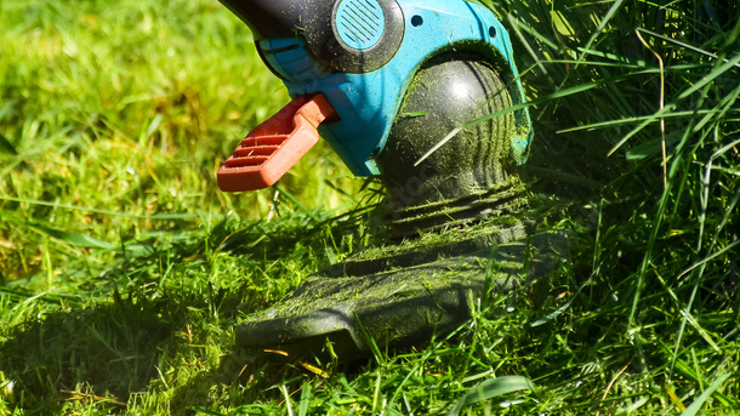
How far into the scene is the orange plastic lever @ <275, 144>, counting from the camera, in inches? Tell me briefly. About 31.8 inches.
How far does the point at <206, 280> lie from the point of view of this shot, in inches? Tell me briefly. Looks like 35.3 inches.
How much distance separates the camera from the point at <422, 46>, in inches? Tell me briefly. About 32.9 inches from the camera.
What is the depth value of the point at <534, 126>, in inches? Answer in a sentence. That's 34.1 inches.
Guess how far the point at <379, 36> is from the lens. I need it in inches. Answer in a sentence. It's 32.2 inches away.
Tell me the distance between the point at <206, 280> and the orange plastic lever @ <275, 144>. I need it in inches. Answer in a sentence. I get 5.2 inches.
